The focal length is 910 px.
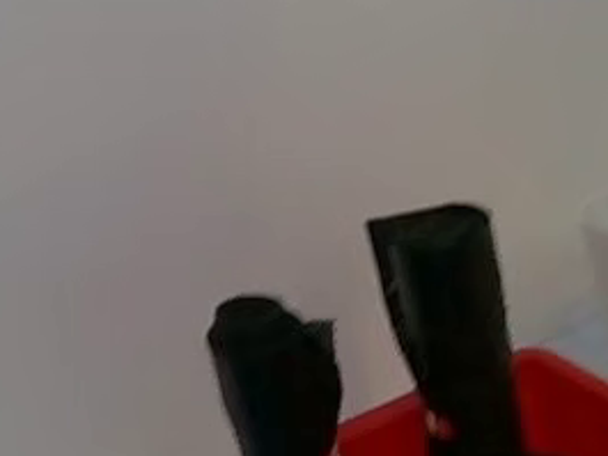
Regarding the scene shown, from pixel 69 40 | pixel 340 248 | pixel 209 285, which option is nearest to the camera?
pixel 69 40

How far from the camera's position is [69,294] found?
454 millimetres

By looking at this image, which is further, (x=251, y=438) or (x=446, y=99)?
(x=446, y=99)

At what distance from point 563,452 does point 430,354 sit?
0.361 feet

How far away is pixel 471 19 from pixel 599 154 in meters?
0.134

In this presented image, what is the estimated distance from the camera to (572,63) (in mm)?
565

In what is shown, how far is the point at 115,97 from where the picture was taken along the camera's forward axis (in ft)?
1.451

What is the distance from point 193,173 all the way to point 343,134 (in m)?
0.089

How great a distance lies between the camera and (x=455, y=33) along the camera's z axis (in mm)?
523

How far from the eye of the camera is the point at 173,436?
0.498 m

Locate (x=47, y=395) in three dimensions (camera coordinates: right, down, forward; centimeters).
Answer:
(-13.4, 8.7, 46.0)

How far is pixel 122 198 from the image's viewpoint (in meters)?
0.456

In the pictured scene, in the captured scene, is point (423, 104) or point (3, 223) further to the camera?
point (423, 104)

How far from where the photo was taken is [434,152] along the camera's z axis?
0.536 m

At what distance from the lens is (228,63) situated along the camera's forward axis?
465 mm

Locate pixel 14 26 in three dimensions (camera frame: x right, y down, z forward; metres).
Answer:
(-0.136, -0.095, 0.413)

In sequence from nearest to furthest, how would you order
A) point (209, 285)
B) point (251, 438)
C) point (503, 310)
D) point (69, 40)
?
point (251, 438) → point (503, 310) → point (69, 40) → point (209, 285)

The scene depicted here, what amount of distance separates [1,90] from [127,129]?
6.5cm

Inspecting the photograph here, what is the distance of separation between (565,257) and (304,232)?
0.623 ft

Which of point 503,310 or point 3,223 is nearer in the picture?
point 503,310

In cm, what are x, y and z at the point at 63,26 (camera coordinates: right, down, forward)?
(-11.5, -9.7, 42.3)

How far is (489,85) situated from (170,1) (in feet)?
0.659

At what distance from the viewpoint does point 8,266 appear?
0.436 m
